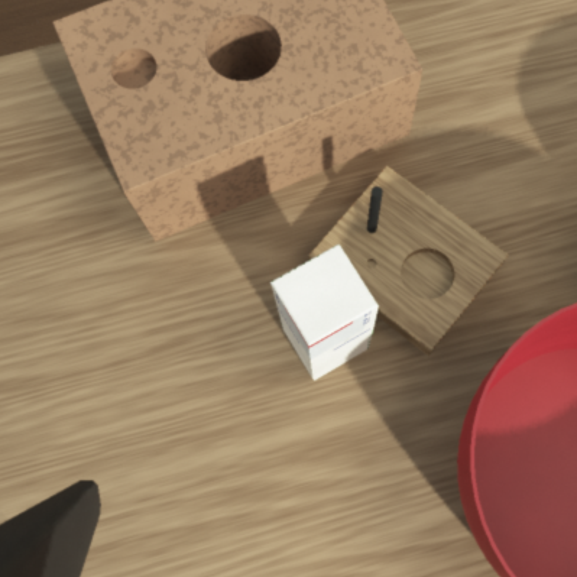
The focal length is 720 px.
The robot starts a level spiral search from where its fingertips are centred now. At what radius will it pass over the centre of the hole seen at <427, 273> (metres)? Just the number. 0.141
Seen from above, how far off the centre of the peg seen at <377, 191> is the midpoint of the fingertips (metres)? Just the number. 0.162
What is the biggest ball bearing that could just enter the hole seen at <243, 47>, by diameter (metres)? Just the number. 0.042
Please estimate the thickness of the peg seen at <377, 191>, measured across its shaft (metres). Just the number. 0.006
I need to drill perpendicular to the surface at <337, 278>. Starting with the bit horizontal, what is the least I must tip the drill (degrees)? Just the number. 90
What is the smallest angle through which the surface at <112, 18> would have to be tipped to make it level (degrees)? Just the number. 0
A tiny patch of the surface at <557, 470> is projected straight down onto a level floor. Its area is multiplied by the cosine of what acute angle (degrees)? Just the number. 0
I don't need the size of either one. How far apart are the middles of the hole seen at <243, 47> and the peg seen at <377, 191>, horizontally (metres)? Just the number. 0.111
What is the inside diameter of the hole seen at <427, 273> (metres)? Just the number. 0.031
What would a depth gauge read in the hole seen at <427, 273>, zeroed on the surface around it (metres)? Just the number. 0.007
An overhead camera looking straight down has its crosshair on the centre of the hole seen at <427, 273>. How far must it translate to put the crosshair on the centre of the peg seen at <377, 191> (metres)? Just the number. 0.043
